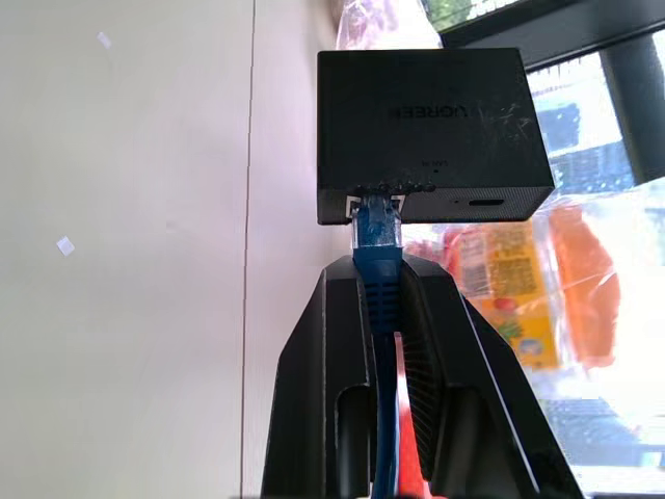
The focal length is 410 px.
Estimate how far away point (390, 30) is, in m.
0.470
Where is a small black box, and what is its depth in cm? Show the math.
Pixel: (432, 127)
Edge pixels: (318, 137), (539, 134)
Apparent span = sqrt((539 - 318)^2 + (137 - 134)^2) = 221 px
Real span ≈ 5.2 cm
Depth = focal length * real span / apparent span = 410 * 5.2 / 221 = 9.6 cm
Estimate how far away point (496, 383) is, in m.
0.061
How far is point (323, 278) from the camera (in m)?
0.086
